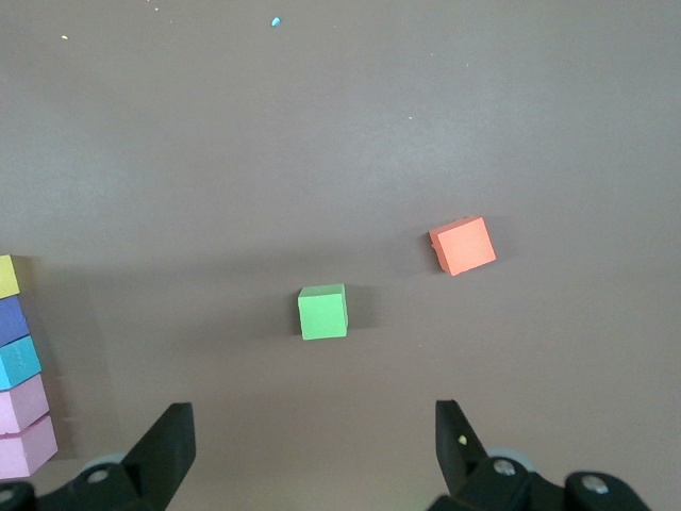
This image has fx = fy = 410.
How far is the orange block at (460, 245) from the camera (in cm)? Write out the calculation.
Real span ≈ 6.8 cm
Endpoints: (438, 254), (489, 235)
Span in the image = √((489 − 438)² + (254 − 235)²) = 54 px
Distance = focal length × real span / span in the image = 410 × 6.8 / 54 = 51.6 cm
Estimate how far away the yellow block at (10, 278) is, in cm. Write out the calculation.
Real span ≈ 5.7 cm
Endpoints: (10, 257), (10, 295)
Span in the image = 295 − 257 = 38 px
Distance = focal length × real span / span in the image = 410 × 5.7 / 38 = 61.5 cm
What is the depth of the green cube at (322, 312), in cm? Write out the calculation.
Real span ≈ 6.1 cm
Endpoints: (300, 314), (345, 310)
Span in the image = √((345 − 300)² + (314 − 310)²) = 45 px
Distance = focal length × real span / span in the image = 410 × 6.1 / 45 = 55.6 cm
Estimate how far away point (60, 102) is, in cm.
57.1
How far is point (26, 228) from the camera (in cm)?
59.9
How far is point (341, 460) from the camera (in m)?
0.646
